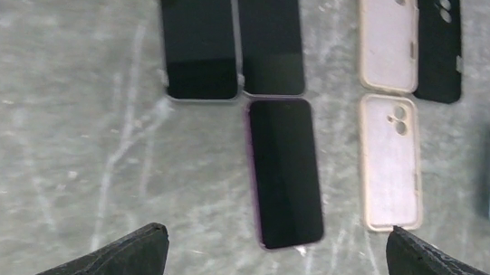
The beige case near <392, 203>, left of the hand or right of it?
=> Right.
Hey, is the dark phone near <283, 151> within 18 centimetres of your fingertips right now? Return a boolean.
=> False
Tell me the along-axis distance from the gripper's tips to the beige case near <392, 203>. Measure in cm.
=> 18.4 centimetres.
